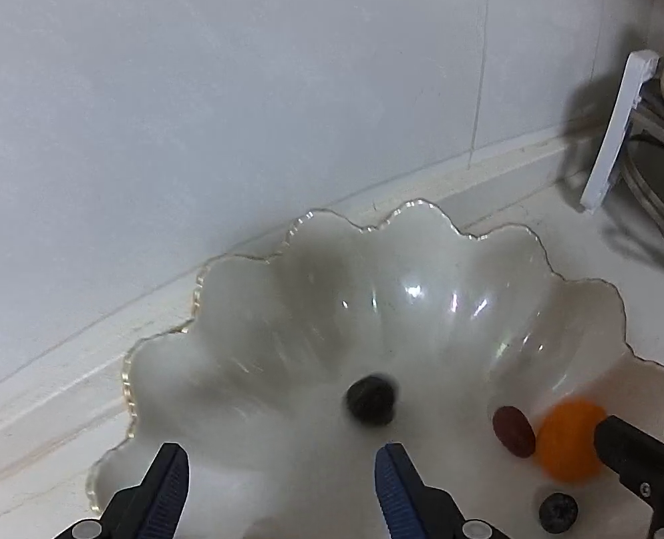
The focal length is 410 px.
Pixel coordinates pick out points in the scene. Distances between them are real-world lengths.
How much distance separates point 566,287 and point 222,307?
0.195 meters

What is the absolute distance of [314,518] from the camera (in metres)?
0.181

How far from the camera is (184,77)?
0.508 ft

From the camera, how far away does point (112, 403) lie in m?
0.225

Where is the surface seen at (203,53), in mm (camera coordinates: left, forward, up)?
(50, 153, 95)

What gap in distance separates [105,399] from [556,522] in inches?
10.83

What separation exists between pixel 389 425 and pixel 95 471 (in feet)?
0.506

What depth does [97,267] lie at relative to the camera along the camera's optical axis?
0.185 metres

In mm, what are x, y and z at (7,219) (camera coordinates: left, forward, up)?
(139, 139, 29)

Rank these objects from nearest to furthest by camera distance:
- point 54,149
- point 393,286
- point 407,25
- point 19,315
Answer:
point 54,149, point 19,315, point 407,25, point 393,286

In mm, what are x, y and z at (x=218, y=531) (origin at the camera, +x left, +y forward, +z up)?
(53, 165, -126)

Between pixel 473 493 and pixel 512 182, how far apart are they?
0.259 metres

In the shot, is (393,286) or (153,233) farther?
(393,286)

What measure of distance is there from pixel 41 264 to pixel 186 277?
3.33 inches

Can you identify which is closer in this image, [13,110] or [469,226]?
[13,110]

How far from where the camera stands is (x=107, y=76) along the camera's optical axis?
0.134m

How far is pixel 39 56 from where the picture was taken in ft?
0.363

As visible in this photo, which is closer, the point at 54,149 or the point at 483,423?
the point at 54,149

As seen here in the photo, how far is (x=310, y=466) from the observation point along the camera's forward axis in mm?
202

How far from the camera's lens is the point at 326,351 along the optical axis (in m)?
0.237

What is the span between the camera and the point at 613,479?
0.531 ft

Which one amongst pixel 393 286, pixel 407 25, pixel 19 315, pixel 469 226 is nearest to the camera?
pixel 19 315

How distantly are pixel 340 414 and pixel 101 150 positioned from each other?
18.3 cm
